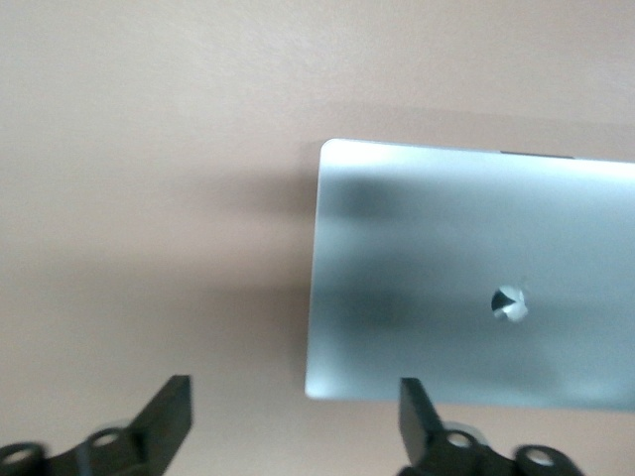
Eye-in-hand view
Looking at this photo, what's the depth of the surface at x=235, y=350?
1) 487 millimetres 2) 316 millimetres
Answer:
2) 316 millimetres
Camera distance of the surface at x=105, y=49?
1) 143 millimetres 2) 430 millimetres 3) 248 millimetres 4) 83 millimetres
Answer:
3) 248 millimetres
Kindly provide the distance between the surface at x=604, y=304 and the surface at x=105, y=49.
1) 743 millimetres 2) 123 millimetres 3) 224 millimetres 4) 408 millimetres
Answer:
4) 408 millimetres
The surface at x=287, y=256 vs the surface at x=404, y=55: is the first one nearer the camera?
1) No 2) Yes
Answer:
1) No
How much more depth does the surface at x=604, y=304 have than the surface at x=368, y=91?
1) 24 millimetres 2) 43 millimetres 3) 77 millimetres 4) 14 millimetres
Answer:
2) 43 millimetres
